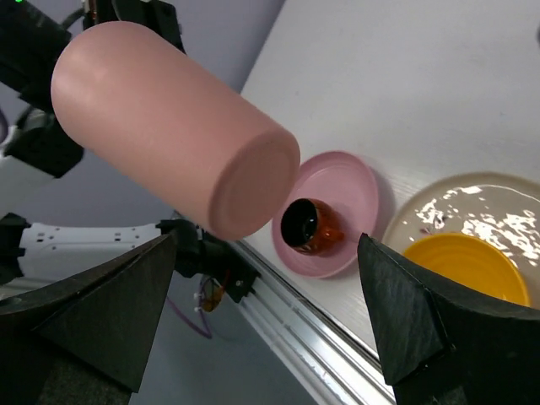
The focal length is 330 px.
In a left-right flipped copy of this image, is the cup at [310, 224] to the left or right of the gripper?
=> Left
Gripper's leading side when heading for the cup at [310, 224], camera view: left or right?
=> Right
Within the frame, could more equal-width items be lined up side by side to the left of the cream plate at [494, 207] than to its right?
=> Yes
